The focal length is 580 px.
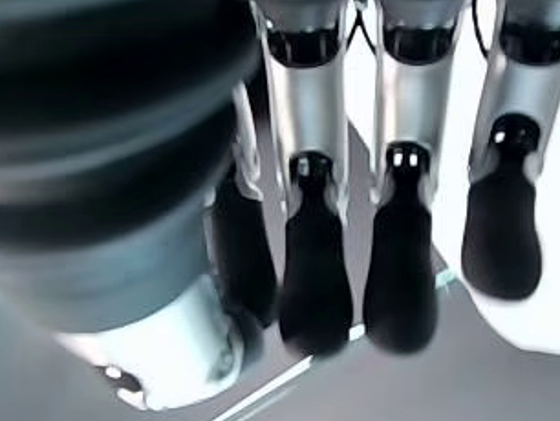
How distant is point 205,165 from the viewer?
65 mm

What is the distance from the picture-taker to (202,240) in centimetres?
7.5

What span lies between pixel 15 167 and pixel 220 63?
2.1 cm

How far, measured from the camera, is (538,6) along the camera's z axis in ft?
0.309

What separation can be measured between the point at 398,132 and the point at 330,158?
19 millimetres

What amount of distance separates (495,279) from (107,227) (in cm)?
8.1

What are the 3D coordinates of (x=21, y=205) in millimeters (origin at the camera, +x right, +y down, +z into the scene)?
(-25, 0, 59)

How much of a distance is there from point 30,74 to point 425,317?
103mm

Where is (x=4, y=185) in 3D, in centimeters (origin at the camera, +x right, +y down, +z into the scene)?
(-2.5, -0.2, 5.6)

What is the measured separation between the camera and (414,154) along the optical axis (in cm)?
13.7

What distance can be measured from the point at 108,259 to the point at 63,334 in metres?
0.020

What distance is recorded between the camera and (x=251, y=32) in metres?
0.065

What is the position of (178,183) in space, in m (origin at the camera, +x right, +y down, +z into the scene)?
(-0.011, -0.003, 0.063)

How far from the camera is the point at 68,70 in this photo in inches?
2.07

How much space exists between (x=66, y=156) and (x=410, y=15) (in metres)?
0.081

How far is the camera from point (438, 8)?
10.8 centimetres

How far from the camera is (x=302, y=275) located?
0.397ft

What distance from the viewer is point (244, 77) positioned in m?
0.067
